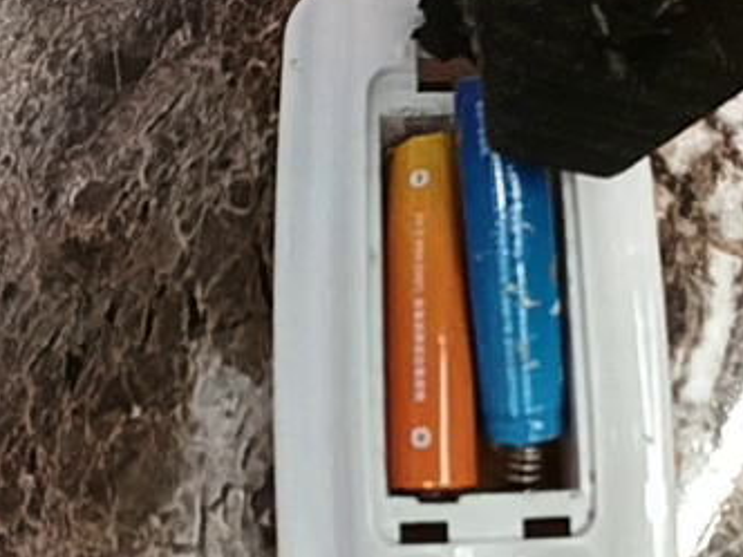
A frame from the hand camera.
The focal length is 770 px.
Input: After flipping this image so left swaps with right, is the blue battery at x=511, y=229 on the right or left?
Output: left
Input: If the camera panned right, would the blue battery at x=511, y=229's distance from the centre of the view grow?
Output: no
